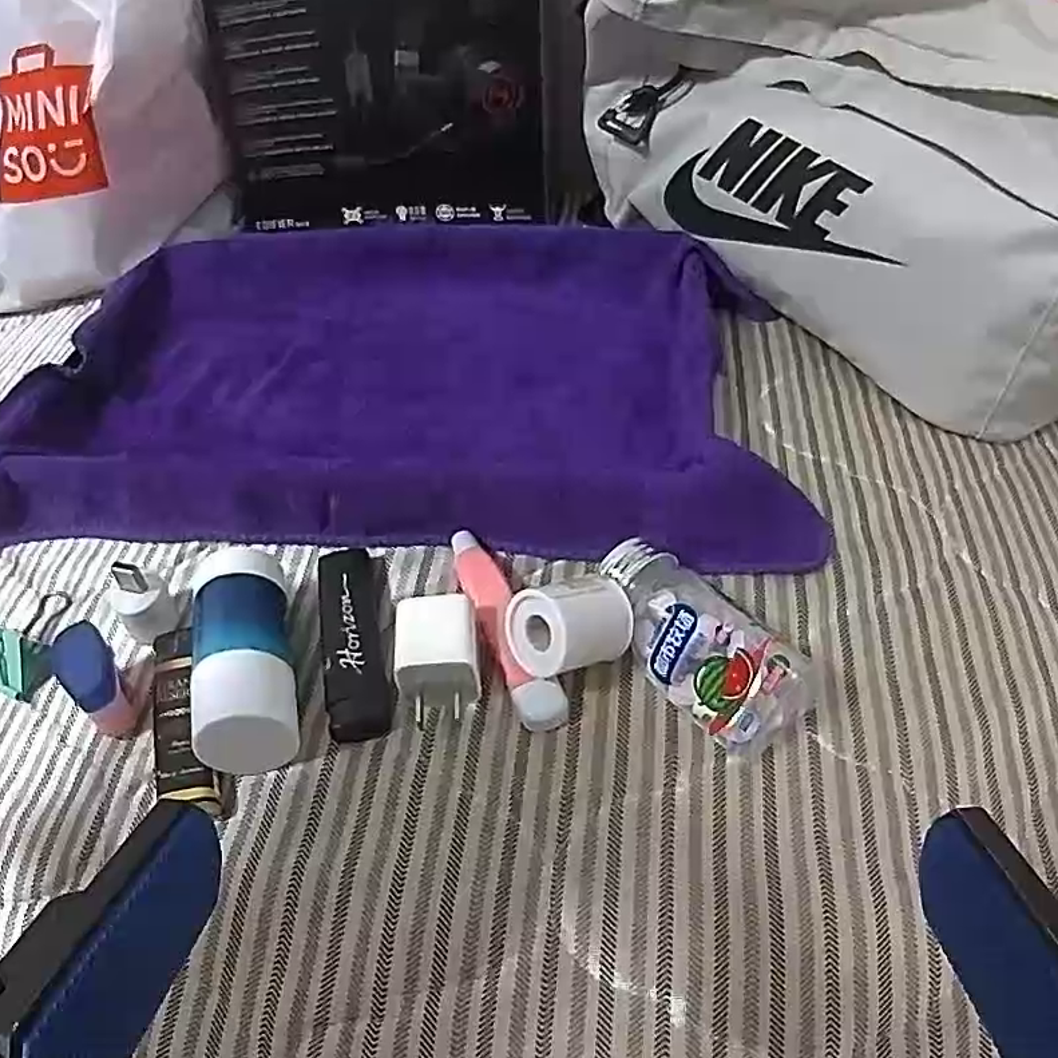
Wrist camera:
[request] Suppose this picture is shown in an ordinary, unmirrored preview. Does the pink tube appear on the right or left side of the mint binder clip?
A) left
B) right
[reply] B) right
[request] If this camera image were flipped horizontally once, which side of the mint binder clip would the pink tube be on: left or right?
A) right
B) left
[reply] B) left
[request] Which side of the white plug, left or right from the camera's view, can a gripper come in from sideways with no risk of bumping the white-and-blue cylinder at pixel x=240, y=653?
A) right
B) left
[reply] A) right
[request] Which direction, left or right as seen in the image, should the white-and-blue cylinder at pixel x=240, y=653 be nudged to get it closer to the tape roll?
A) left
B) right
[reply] B) right
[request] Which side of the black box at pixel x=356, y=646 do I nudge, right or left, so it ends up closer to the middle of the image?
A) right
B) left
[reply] B) left
